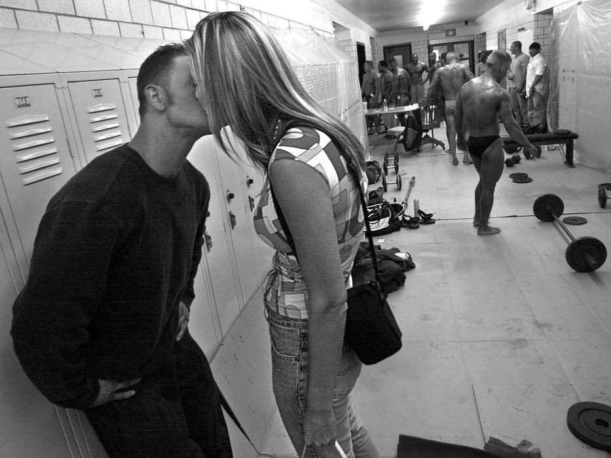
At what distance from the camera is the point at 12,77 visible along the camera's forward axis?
1.29m

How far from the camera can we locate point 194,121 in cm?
115

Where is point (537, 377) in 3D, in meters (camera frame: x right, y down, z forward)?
(1.25, 0.80, 2.60)

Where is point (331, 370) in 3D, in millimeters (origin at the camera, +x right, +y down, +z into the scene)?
(59, 320, 1095)

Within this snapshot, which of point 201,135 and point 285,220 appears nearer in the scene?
point 285,220

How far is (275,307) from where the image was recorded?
1.19 m

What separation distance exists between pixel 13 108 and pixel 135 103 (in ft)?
2.10

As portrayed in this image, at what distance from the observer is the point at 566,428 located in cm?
222

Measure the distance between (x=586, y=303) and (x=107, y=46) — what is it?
10.8 feet

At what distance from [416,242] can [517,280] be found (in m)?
1.23

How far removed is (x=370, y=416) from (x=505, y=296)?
1.67m

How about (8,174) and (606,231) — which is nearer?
(8,174)

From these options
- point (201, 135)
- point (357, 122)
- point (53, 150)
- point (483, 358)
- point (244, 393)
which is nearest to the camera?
point (201, 135)

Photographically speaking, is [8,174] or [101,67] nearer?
[8,174]

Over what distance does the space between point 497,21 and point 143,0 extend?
15.0 m

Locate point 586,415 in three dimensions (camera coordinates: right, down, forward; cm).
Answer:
(130, 86, 224)

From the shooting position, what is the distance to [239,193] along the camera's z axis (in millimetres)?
2893

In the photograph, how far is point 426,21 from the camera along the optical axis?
61.9ft

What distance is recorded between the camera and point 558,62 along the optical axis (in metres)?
8.47

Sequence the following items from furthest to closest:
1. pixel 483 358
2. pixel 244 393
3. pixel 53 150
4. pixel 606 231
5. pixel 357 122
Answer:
pixel 357 122 > pixel 606 231 > pixel 483 358 > pixel 244 393 > pixel 53 150

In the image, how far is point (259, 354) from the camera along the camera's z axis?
260 centimetres

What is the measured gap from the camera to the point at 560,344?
2880mm

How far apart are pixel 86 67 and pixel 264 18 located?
352 cm
